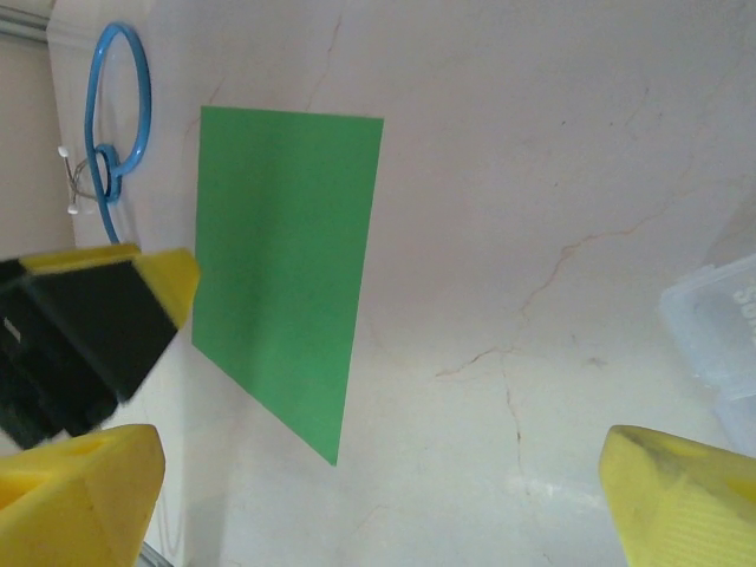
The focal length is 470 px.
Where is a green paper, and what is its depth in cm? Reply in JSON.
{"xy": [287, 177], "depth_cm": 28.0}
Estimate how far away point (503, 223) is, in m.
0.18
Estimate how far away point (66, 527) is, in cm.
6.8
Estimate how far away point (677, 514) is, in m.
0.07
